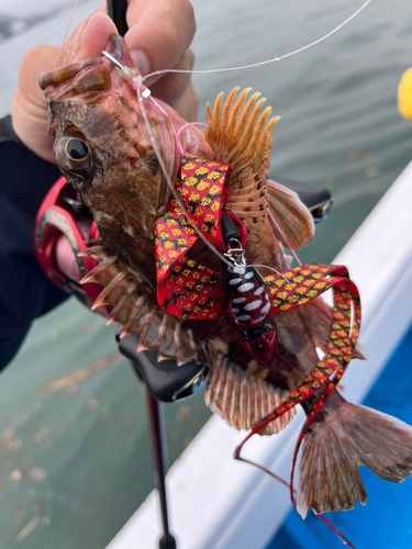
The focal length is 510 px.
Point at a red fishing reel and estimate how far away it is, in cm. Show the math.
Position in the image: (66, 242)
Edge pixels: (56, 181), (88, 306)
Size in the image = √((88 − 56)² + (306 − 181)²) = 129 px
Physical size ≈ 5.5 cm
Depth = focal length × physical size / size in the image = 510 × 5.5 / 129 = 21.7 cm
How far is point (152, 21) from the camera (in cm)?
18.4
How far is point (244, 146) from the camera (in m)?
0.14
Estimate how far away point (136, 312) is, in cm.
18.0
